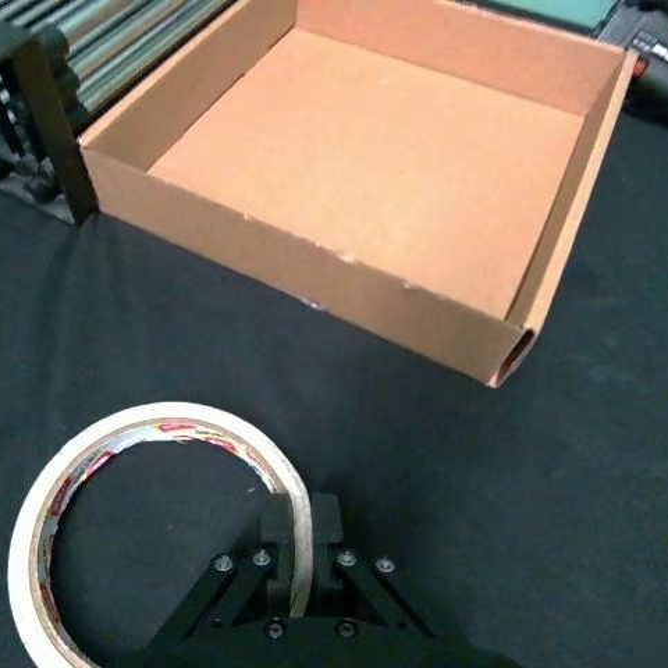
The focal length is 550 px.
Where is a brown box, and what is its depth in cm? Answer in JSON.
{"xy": [386, 159], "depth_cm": 28.5}
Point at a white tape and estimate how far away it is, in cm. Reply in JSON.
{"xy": [148, 423], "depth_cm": 19.3}
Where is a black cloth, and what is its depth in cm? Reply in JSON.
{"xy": [550, 501], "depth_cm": 19.0}
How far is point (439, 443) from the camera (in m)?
0.20
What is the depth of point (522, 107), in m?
0.31
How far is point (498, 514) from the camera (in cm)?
18.7
